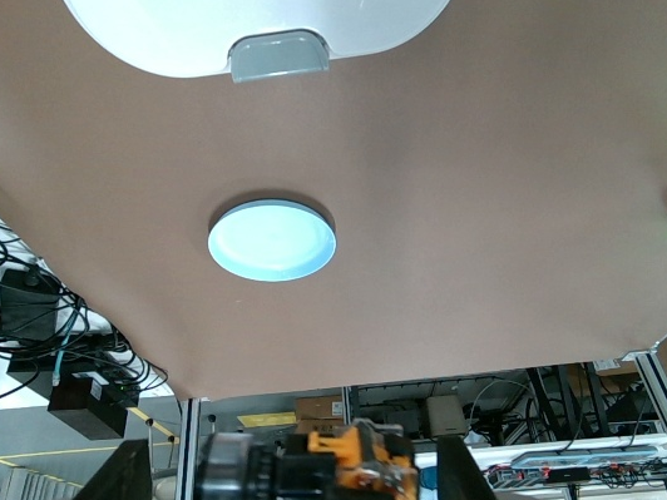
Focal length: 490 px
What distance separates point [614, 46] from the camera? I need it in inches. From the viewpoint of this photo, point [614, 46] is 19.9 inches away.
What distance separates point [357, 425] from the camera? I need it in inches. From the viewpoint of this photo, point [357, 425] is 10.1 inches away.
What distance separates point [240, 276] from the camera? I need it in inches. From the viewpoint of this photo, point [240, 276] is 31.9 inches away.
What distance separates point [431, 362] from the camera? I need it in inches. From the viewpoint of this photo, point [431, 362] is 46.2 inches away.
